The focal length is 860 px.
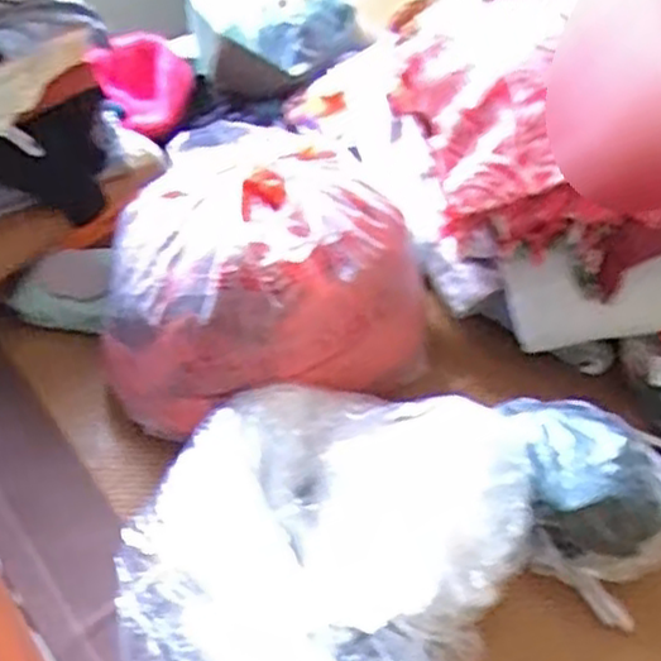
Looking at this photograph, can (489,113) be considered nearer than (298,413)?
No

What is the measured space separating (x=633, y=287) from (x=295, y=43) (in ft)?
2.42

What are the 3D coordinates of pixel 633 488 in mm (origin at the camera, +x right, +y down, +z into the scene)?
(313, 164, 905)

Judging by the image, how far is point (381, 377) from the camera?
1.09m

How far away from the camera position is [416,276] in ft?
3.70

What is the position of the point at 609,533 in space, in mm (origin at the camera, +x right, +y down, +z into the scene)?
(292, 214, 913)

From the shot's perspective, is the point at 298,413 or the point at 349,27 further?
the point at 349,27

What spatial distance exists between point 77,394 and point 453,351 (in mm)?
503

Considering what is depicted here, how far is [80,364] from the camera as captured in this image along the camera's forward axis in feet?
3.63

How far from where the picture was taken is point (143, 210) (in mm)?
1059

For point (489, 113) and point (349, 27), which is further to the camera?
point (349, 27)

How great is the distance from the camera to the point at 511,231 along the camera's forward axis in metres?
1.06

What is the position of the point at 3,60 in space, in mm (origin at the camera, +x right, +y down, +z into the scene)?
(-429, -353, 1132)

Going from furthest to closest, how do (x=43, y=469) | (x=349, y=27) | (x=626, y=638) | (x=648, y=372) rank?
(x=349, y=27)
(x=648, y=372)
(x=43, y=469)
(x=626, y=638)

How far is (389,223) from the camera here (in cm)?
106.1

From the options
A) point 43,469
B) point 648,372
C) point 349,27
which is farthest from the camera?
point 349,27

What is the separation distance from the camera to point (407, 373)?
1.13 m

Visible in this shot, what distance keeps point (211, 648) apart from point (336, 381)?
0.35m

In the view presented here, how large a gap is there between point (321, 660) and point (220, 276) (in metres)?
0.42

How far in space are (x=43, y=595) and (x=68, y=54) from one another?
0.72 metres

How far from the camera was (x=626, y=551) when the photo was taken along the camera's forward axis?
3.010ft

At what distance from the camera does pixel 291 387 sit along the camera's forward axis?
0.99m

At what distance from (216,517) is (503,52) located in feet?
2.10
